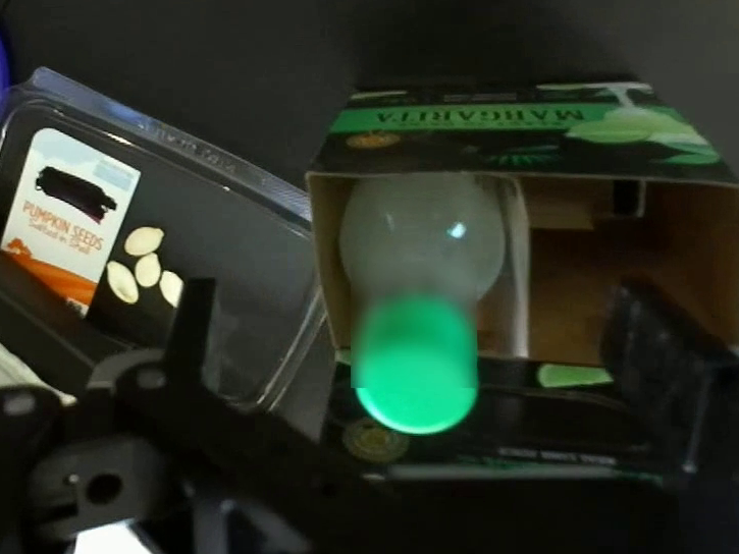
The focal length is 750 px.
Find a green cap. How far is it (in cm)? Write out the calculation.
Location: (414, 347)
Opposite edges: (415, 295), (415, 433)
Apparent span = 433 - 295 = 138 px
Physical span ≈ 3.1 cm
Depth = focal length × physical span / apparent span = 750 × 3.1 / 138 = 16.8 cm
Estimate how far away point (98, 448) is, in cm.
11.1
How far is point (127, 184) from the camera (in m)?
0.344
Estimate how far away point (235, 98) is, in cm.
31.8
